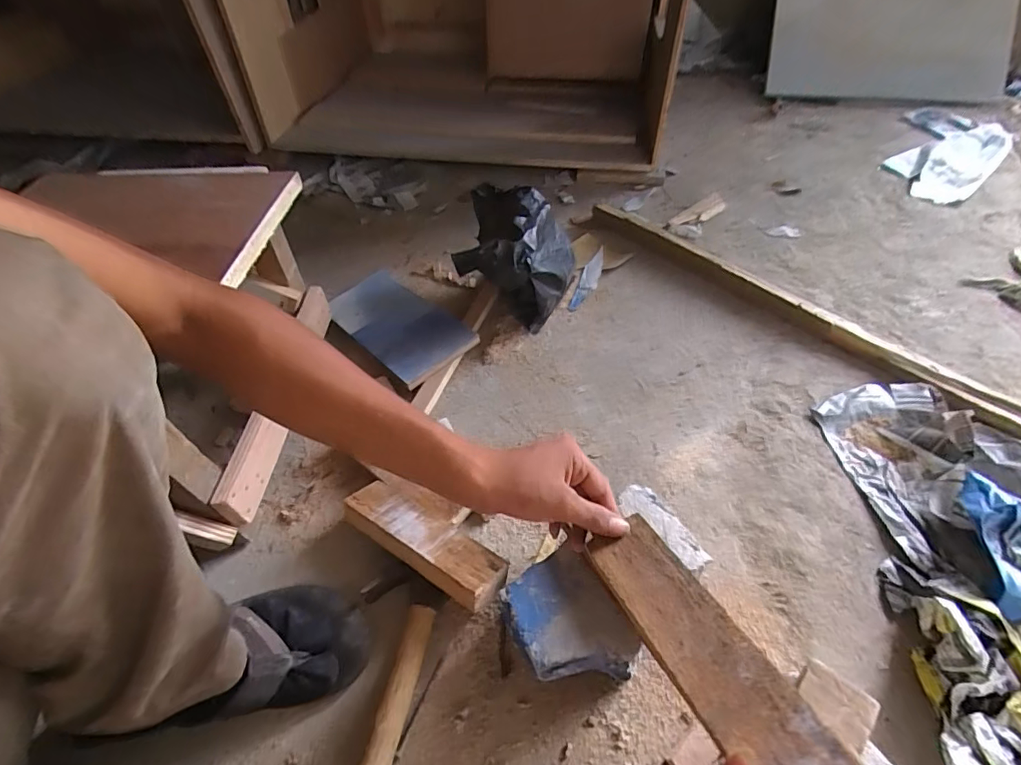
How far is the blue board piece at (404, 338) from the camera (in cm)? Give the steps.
Opposite edges: (357, 283), (446, 365)
True size ~ 20.0 cm
Size in the image = sqrt((446 - 357)**2 + (365 - 283)**2) = 121 px
Focal length ~ 480 px
Distance = focal length * true size / size in the image = 480 * 20.0 / 121 = 79.3 cm
